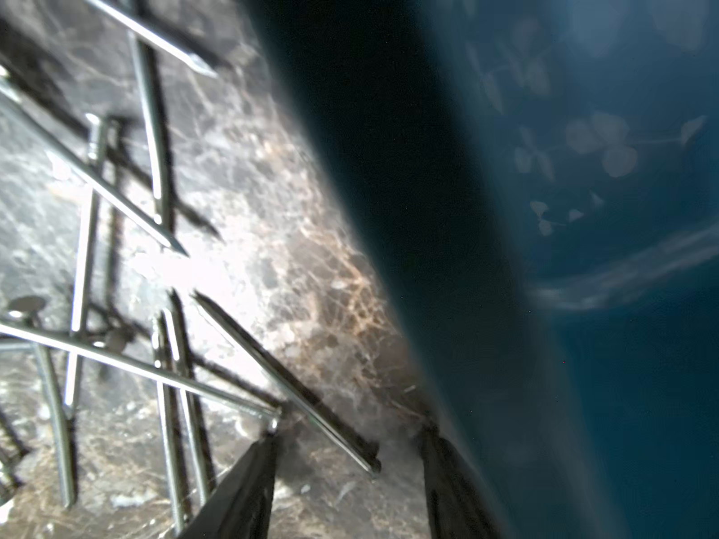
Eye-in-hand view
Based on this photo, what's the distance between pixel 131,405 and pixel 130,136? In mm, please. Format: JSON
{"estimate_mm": 72}
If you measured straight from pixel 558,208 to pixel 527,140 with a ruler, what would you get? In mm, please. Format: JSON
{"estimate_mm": 18}
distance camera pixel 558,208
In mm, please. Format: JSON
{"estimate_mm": 78}
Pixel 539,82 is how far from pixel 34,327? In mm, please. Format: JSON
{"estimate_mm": 139}
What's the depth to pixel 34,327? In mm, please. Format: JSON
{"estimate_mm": 77}
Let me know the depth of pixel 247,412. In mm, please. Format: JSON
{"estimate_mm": 89}
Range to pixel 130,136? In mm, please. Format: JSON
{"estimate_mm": 69}
